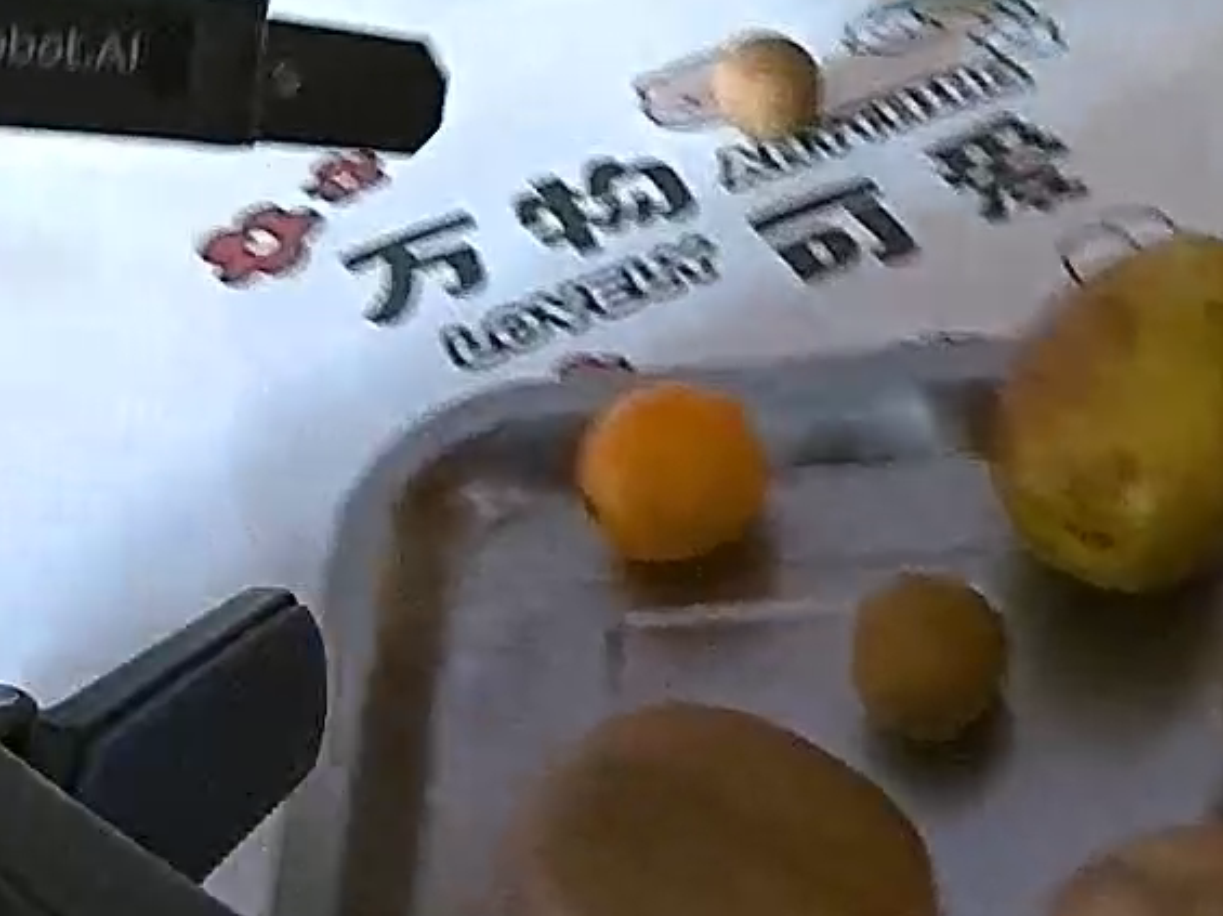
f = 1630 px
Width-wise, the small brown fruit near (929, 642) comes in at 2.6 cm.
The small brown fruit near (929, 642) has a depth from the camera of 26.5 cm.
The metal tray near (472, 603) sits 30.2 cm from the camera.
